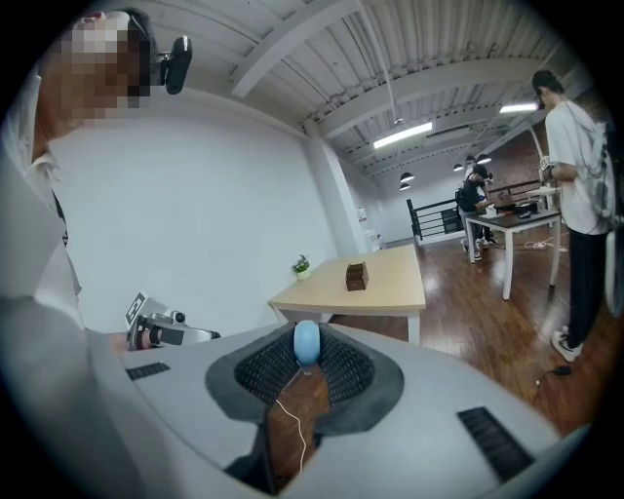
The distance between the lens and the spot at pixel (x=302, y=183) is 5.7 ft.
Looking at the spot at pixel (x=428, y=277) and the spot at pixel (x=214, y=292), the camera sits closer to the spot at pixel (x=214, y=292).
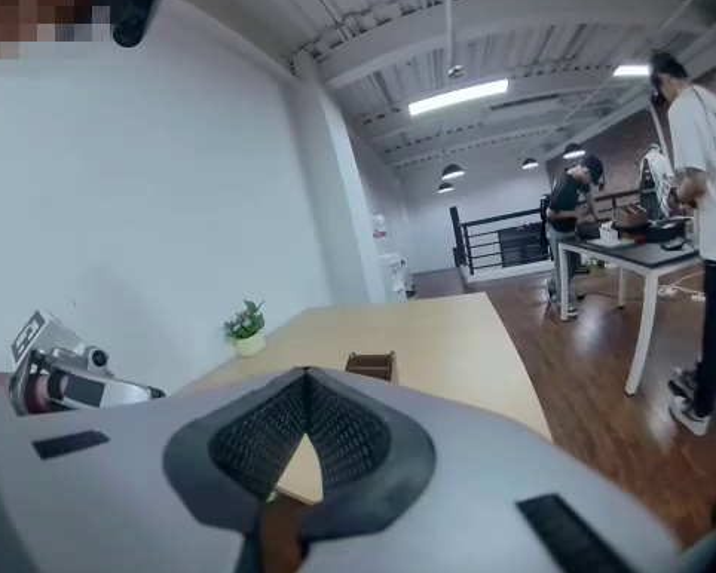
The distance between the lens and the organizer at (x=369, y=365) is 1.6 ft.
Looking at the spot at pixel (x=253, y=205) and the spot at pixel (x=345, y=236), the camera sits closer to the spot at pixel (x=253, y=205).
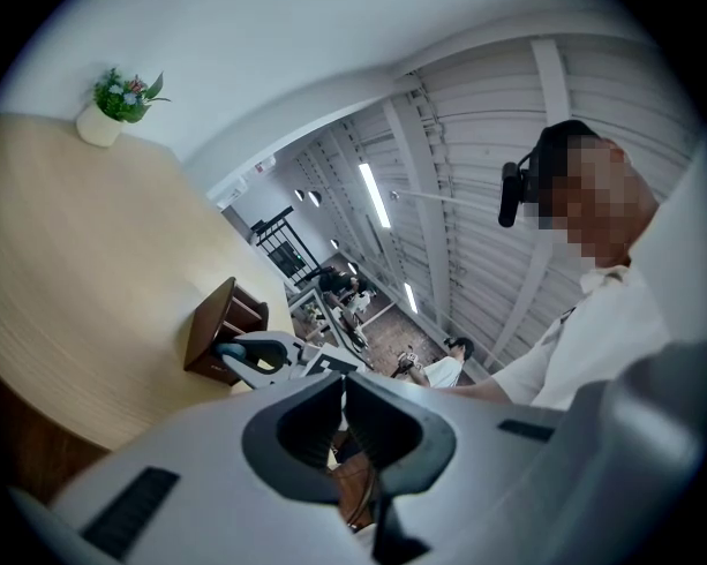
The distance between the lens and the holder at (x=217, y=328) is 0.7 ft.
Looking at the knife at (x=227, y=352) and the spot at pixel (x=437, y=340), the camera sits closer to the knife at (x=227, y=352).
